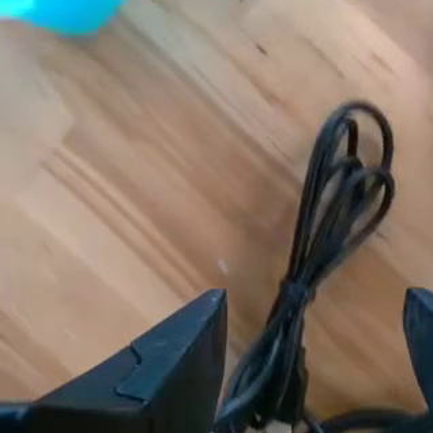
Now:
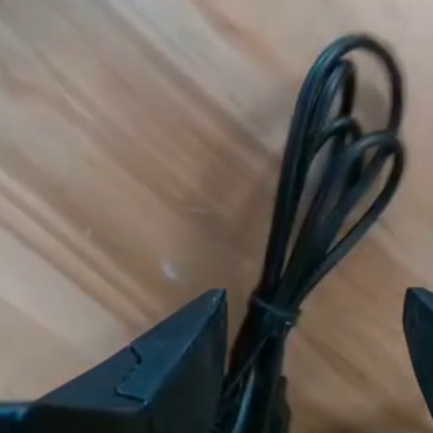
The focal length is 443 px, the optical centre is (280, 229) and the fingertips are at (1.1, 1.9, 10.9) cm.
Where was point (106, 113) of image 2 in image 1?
[187, 153]
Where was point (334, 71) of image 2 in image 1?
[340, 125]
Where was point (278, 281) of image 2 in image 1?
[300, 269]
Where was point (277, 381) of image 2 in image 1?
[297, 348]
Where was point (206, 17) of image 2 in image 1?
[258, 91]
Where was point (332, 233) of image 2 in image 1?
[342, 238]
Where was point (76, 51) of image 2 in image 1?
[171, 111]
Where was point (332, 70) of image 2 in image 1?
[339, 124]
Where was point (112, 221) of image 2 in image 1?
[185, 228]
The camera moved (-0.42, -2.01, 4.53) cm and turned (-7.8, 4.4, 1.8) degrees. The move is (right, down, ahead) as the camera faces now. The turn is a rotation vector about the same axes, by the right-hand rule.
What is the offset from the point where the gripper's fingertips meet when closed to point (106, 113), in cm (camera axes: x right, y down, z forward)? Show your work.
Match in image 1: (187, 153)
Lens distortion: small
Corrected for the turn = (187, 153) rotated by (7.8, -4.4, -1.8) degrees = (144, 91)
Shift in x = 144 − 106 = 38 px
Pixels from centre = 144 − 280 = -136 px
Depth = (focal length × move right − pixels from centre × move ahead) ÷ shift = (443 × (-0.42) − (-136) × 4.53) ÷ 38 = (-186.06 − (-616.08)) ÷ 38 = 430.02 ÷ 38 = 11.3 cm
Right of the camera = (x − centre x) × depth ÷ focal length = (106 − 280) × 11.3 ÷ 443 = -4.4 cm
Down from the camera = (y − centre y) × depth ÷ focal length = (113 − 229) × 11.3 ÷ 443 = -3.0 cm
From the fingertips = (right, down, depth) − fingertips = (-4.4, -3.0, 11.3) − (1.1, 1.9, 10.9) = (-5.5, -4.9, 0.4) cm
Between the fingers? no
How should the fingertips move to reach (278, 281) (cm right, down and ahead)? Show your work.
Match in image 1: (300, 269)
Lens distortion: small
Corrected for the turn = (300, 269) rotated by (7.8, -4.4, -1.8) degrees = (266, 208)
Shift in y = 208 − 281 = -73 px
Pixels from centre = 208 − 229 = -21 px
Depth = (focal length × move down − pixels from centre × move ahead) ÷ shift = (443 × (-2.01) − (-21) × 4.53) ÷ (-73) = (-890.43 − (-95.13)) ÷ (-73) = -795.3 ÷ (-73) = 10.9 cm
Right of the camera = (x − centre x) × depth ÷ focal length = (278 − 280) × 10.9 ÷ 443 = 0.0 cm
Down from the camera = (y − centre y) × depth ÷ focal length = (281 − 229) × 10.9 ÷ 443 = 1.3 cm
From the fingertips = (right, down, depth) − fingertips = (0.0, 1.3, 10.9) − (1.1, 1.9, 10.9) = (-1.1, -0.6, 0.0) cm
Between the fingers? yes
